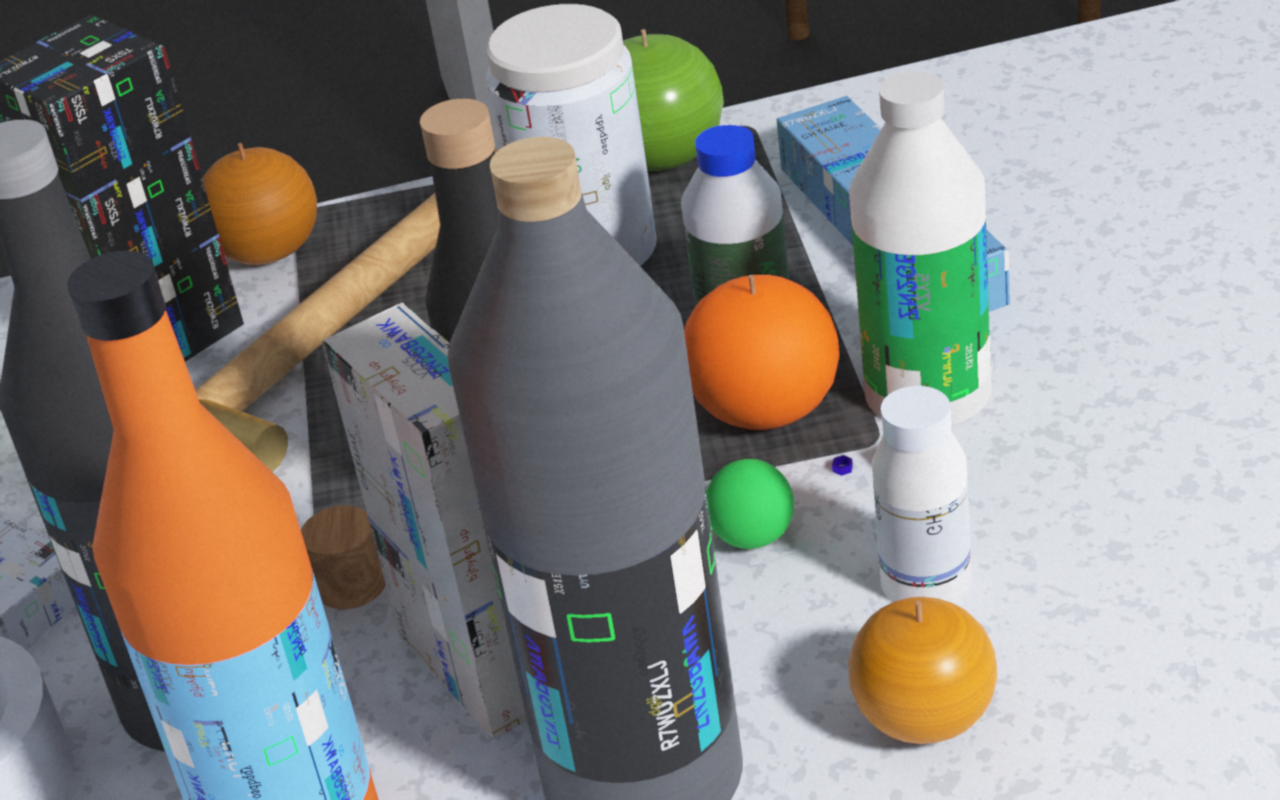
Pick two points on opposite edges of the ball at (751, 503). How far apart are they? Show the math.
Real size: about 4.2 cm
Endpoints: (745, 459), (757, 547)
Size in pixels = sqrt((757 - 745)^2 + (547 - 459)^2) = 89 px
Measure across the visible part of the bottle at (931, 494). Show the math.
Real size: about 4.1 cm
Endpoints: (874, 497), (967, 493)
Size in pixels = sqrt((967 - 874)^2 + (497 - 493)^2) = 93 px
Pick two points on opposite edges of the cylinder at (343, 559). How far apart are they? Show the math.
Real size: about 4.9 cm
Endpoints: (330, 508), (356, 606)
Size in pixels = sqrt((356 - 330)^2 + (606 - 508)^2) = 101 px
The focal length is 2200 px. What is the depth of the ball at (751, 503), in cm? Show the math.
Distance = focal length * real size / size in pixels = 2200 * 4.2 / 89 = 103.8 cm
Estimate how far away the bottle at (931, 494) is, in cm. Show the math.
Distance = focal length * real size / size in pixels = 2200 * 4.1 / 93 = 97.0 cm
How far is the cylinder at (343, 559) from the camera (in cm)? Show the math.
Distance = focal length * real size / size in pixels = 2200 * 4.9 / 101 = 106.7 cm
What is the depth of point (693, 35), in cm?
295.7
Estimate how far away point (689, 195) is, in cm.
114.6
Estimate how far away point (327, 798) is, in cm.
88.2
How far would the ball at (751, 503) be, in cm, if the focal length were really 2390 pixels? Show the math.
Distance = focal length * real size / size in pixels = 2390 * 4.2 / 89 = 112.8 cm
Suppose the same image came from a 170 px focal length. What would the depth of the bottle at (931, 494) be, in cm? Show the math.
Distance = focal length * real size / size in pixels = 170 * 4.1 / 93 = 7.5 cm
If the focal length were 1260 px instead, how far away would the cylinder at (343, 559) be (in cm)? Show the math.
Distance = focal length * real size / size in pixels = 1260 * 4.9 / 101 = 61.1 cm
